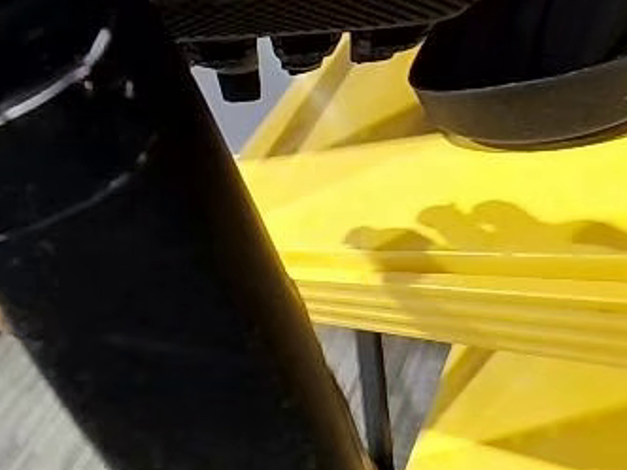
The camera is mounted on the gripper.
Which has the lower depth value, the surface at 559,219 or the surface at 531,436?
The surface at 559,219
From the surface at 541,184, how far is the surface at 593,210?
Roughly 27 mm
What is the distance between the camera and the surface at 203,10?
Roughly 65 mm
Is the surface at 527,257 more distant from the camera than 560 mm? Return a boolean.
False
